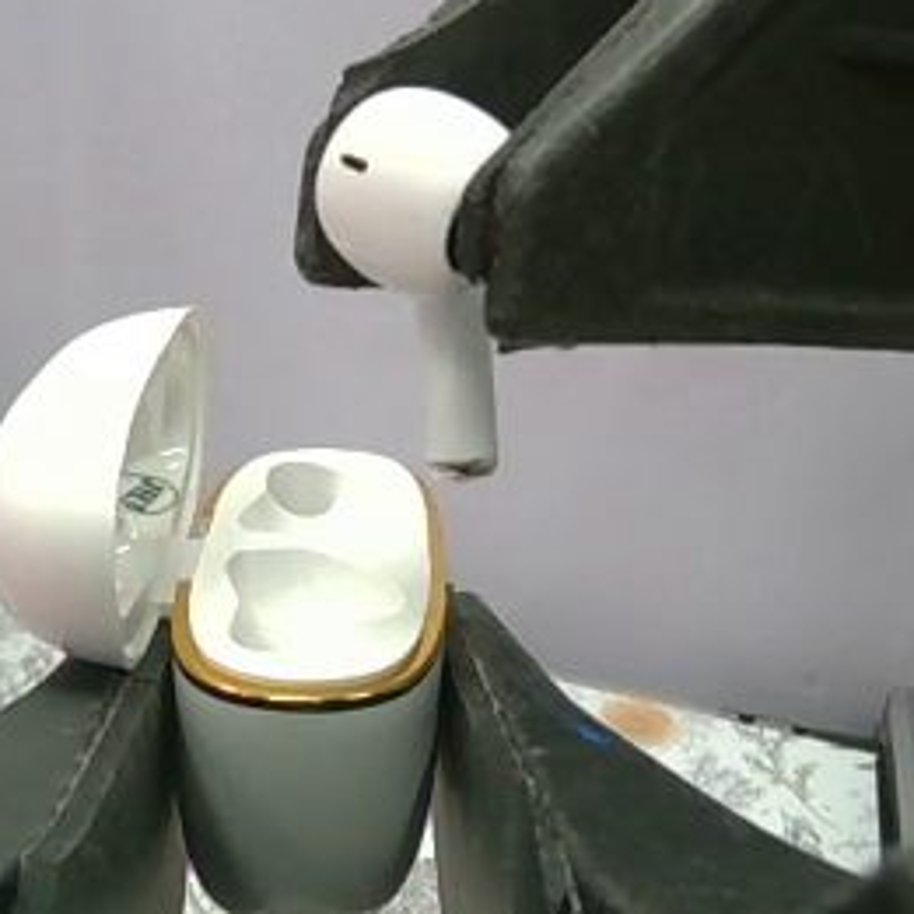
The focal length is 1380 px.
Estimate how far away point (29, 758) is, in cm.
9.4
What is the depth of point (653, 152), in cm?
9.9
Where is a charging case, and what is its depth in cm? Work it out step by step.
Position in the image: (295, 590)
Edge pixels: (73, 345), (418, 830)
Size in the image = √((418 − 73)² + (830 − 345)²) = 595 px
Physical size ≈ 5.0 cm
Depth = focal length × physical size ÷ size in the image = 1380 × 5.0 ÷ 595 = 11.6 cm
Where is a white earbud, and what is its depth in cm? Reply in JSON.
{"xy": [404, 155], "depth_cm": 10.1}
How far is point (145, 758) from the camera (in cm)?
10.5
